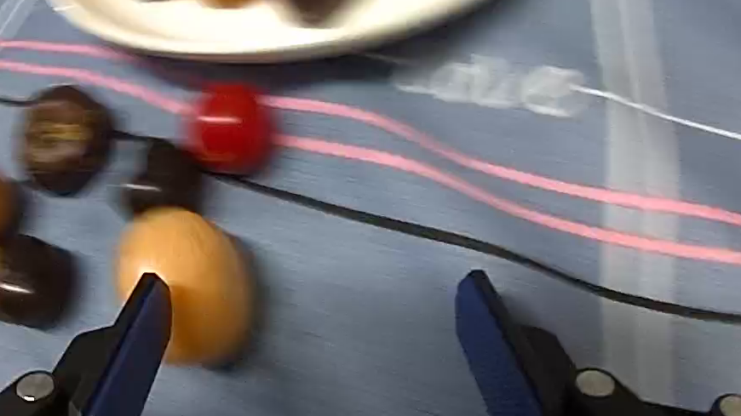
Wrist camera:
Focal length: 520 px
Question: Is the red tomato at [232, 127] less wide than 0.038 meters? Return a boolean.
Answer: True

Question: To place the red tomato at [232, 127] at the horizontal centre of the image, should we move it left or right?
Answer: Right.

